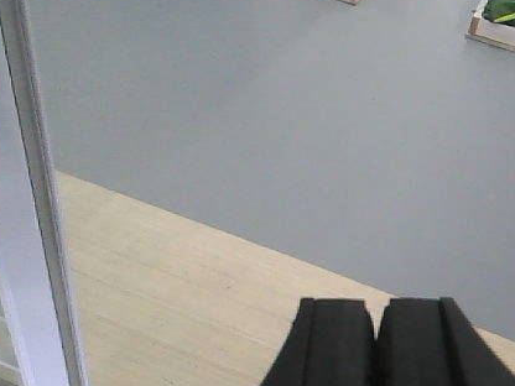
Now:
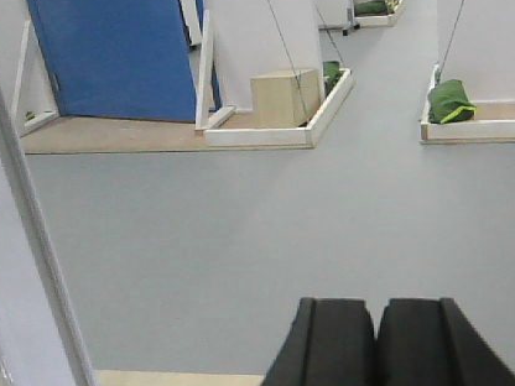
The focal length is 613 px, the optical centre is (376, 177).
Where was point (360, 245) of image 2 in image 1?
[372, 131]
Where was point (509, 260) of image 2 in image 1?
[514, 195]
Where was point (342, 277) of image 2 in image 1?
[345, 160]
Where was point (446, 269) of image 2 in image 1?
[449, 184]
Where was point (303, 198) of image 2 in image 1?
[329, 60]
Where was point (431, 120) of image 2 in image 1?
[485, 15]
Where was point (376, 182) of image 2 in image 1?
[408, 66]
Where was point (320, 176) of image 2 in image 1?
[352, 40]
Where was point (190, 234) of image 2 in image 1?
[205, 62]
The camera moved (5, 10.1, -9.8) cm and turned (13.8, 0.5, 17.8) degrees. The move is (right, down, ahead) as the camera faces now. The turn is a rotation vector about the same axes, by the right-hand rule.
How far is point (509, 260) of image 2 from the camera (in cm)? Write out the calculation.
Match in image 1: (514, 195)
Lens distortion: small
Corrected for the turn = (514, 195) rotated by (-13.8, -0.5, -17.8) degrees = (534, 300)
Parallax in y = 300 - 260 = 40 px
Pixels from centre = 300 - 177 = 123 px
Depth = (focal length × move down - pixels from centre × move ahead) / parallax = (613 × 10.1 - 123 × (-9.8)) / 40 = (6191.3 - (-1205.4)) / 40 = 7396.7 / 40 = 184.9 cm
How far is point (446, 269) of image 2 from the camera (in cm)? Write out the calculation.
Match in image 1: (449, 184)
Lens distortion: small
Corrected for the turn = (449, 184) rotated by (-13.8, -0.5, -17.8) degrees = (467, 310)
Parallax in y = 310 - 269 = 41 px
Pixels from centre = 310 - 177 = 133 px
Depth = (focal length × move down - pixels from centre × move ahead) / parallax = (613 × 10.1 - 133 × (-9.8)) / 41 = (6191.3 - (-1303.4)) / 41 = 7494.7 / 41 = 182.8 cm
